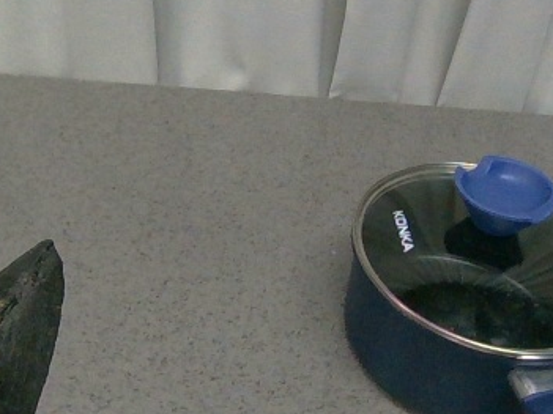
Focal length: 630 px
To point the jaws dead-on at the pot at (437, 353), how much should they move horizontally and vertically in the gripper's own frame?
8.8cm to the right, then 20.7cm down.

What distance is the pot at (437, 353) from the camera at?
35.1cm.

